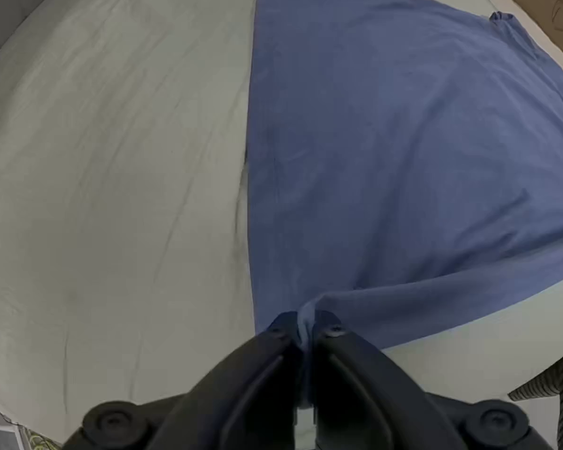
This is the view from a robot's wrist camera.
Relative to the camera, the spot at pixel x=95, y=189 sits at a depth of 17.3 centimetres.
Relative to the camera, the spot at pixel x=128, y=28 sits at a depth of 23.1 centimetres.
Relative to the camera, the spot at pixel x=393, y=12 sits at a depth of 26.8 centimetres.
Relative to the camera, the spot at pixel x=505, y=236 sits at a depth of 17.8 centimetres.
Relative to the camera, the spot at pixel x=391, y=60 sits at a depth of 23.0 centimetres.
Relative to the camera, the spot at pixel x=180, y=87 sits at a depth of 20.2 centimetres.
